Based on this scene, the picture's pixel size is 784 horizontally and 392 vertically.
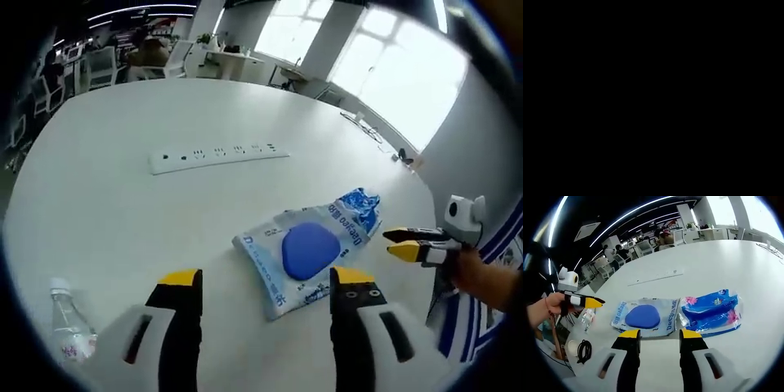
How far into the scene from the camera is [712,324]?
138 mm

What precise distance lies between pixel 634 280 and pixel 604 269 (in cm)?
294.6

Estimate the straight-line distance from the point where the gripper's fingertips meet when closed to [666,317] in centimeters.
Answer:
7.0

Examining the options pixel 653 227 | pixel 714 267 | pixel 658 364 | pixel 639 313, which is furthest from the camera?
pixel 653 227

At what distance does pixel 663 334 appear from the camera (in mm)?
167

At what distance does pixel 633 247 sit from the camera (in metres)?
3.251

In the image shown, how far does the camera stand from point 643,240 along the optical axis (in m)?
2.322

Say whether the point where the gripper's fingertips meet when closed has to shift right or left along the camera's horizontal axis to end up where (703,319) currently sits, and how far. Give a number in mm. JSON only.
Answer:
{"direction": "right", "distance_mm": 82}

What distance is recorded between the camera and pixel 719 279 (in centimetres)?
23.5

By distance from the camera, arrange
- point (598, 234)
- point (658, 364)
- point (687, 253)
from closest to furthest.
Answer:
point (658, 364), point (687, 253), point (598, 234)

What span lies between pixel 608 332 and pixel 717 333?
0.314m

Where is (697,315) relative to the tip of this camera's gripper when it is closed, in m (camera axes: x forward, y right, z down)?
(0.029, 0.068, -0.007)

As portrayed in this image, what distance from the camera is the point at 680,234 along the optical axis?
6.235 ft

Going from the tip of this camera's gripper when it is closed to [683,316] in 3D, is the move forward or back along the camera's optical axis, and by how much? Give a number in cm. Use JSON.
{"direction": "forward", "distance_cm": 3.9}

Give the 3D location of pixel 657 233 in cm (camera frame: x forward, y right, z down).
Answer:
(213.2, -0.8, -171.5)

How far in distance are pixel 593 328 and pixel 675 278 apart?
0.416 m

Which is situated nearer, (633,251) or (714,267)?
(714,267)

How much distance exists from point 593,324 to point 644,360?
1.058ft

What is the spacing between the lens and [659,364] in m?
0.124

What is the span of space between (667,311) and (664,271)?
0.246 m

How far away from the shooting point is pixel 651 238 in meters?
2.588

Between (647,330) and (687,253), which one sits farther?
(687,253)

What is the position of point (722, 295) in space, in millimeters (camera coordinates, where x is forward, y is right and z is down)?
(163, 155, 8)

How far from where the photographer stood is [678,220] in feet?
12.932

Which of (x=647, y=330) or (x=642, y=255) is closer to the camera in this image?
(x=647, y=330)

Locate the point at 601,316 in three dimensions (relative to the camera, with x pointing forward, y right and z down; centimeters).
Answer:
(32.6, -26.0, 11.5)

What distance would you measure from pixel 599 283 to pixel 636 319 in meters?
4.572
